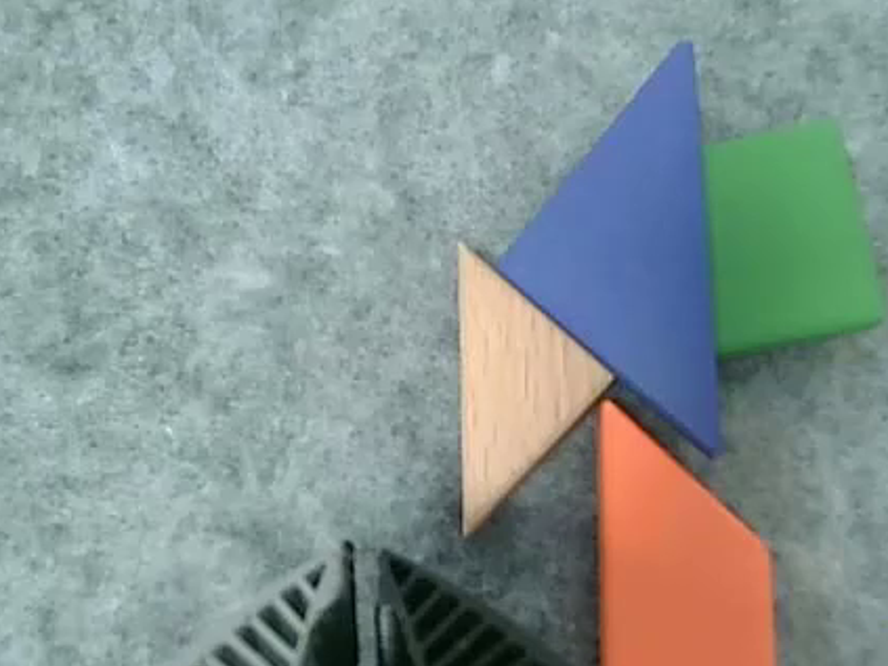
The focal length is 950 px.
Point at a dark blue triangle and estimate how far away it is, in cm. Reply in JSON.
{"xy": [609, 259], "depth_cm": 13.6}
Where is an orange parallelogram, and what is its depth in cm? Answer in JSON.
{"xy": [689, 580], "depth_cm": 12.8}
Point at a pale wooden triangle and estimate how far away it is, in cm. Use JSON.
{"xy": [530, 379], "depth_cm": 13.5}
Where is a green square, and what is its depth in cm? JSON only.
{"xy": [790, 248], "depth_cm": 14.2}
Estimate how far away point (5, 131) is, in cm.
15.2
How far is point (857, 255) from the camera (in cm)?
14.3
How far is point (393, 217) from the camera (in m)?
0.154
